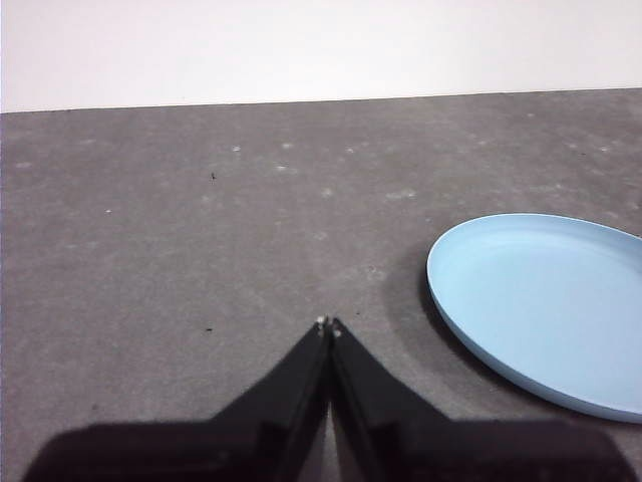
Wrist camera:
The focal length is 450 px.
[request] What is the remaining forward travel for the fingers to reach the plate near (x=548, y=300)?
[reply] Approx. 17.4cm
[request] The plate near (x=548, y=300) — left of the gripper or not? Return a boolean.
[reply] False
